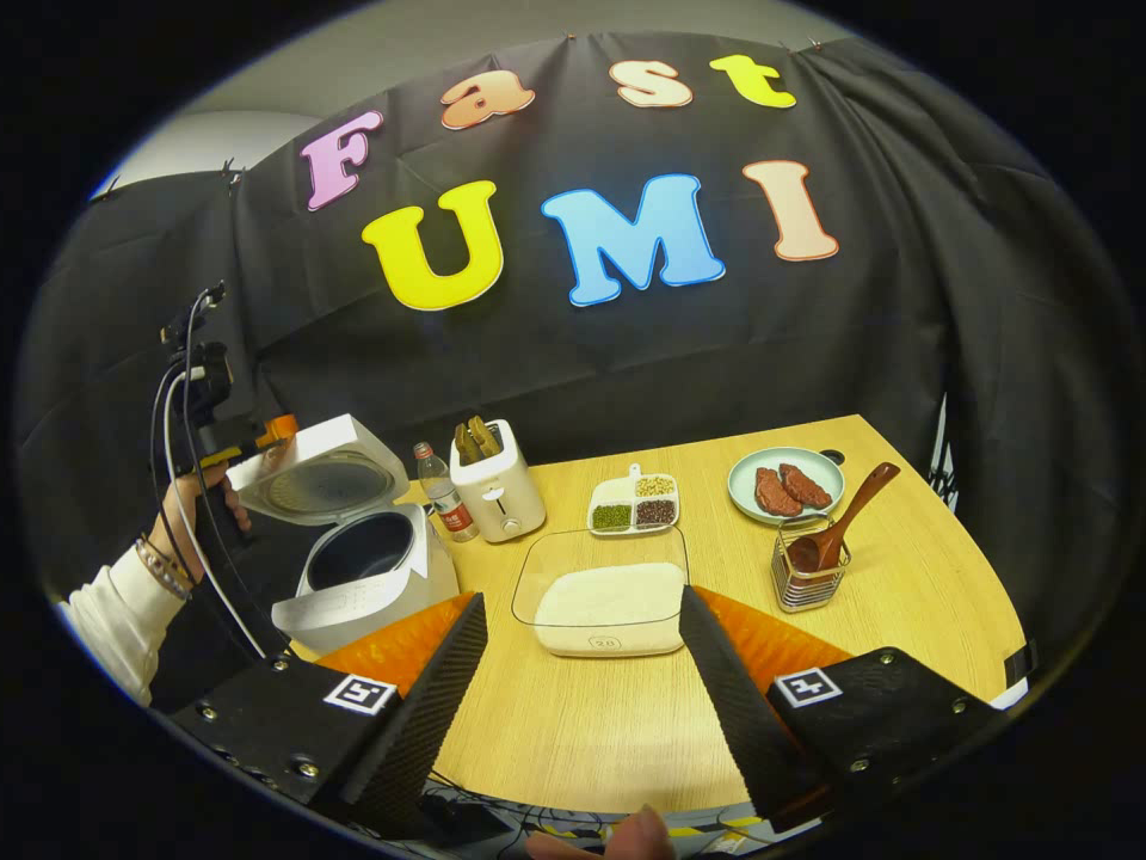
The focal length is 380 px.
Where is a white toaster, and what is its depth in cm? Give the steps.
Location: (494, 481)
Edges: (462, 497), (527, 468)
Apparent span = √((527 − 462)² + (497 − 468)²) = 71 px
Real span ≈ 12.0 cm
Depth = focal length × real span / apparent span = 380 × 12.0 / 71 = 64.2 cm
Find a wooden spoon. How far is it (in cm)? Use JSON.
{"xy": [818, 547], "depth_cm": 36.3}
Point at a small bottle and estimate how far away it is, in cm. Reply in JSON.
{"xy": [441, 491], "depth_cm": 62.6}
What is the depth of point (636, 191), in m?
0.652
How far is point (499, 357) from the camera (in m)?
0.841
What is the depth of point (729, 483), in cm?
62.5
